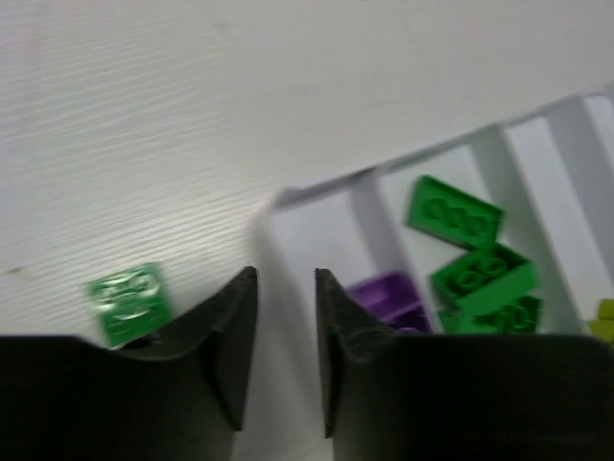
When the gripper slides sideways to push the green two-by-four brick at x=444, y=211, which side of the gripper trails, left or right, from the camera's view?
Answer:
left
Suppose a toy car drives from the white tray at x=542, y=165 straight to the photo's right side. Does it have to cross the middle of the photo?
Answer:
no
